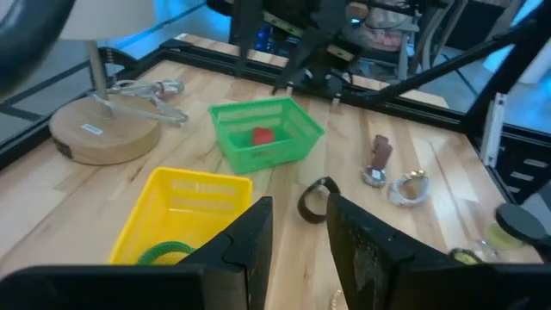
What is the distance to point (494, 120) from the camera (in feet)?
1.84

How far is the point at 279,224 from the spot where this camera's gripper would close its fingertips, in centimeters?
25.5

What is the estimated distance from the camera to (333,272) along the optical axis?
319 mm

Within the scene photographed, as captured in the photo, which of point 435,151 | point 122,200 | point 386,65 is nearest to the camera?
point 122,200

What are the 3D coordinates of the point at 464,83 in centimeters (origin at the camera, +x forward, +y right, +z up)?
(337.9, 228.9, 91.6)

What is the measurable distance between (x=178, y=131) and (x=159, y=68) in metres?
0.24

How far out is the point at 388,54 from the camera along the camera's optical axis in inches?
80.88

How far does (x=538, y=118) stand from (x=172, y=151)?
346.7 centimetres

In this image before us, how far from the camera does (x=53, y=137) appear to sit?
1.198ft

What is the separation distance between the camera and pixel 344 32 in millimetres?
288

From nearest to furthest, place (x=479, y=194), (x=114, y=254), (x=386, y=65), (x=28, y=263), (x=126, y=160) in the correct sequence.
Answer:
(x=114, y=254) < (x=28, y=263) < (x=126, y=160) < (x=479, y=194) < (x=386, y=65)

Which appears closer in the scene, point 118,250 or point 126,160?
point 118,250

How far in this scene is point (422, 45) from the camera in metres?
1.96

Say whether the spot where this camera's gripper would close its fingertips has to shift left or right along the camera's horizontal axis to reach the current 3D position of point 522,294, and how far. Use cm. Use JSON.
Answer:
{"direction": "right", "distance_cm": 2.2}

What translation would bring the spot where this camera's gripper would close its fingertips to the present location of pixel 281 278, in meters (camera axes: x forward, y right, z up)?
(0.193, -0.005, -0.112)

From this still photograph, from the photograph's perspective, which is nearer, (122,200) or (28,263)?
(28,263)

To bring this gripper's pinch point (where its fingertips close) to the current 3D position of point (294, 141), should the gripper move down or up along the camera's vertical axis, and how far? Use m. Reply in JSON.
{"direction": "up", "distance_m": 0.043}

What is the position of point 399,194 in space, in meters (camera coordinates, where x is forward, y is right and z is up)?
(0.411, 0.181, -0.054)

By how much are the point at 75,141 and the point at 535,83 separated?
15.412 ft

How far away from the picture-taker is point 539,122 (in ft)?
8.41

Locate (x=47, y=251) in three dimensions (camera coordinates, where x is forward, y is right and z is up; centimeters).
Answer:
(28.0, -23.3, -9.5)

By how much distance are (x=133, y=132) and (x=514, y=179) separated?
2.711 feet

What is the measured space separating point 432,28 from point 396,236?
7.467 feet

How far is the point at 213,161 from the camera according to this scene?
423 mm

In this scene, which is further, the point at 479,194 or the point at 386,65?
the point at 386,65

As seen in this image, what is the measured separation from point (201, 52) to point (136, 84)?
0.25 meters

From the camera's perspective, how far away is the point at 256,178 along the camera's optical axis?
0.41m
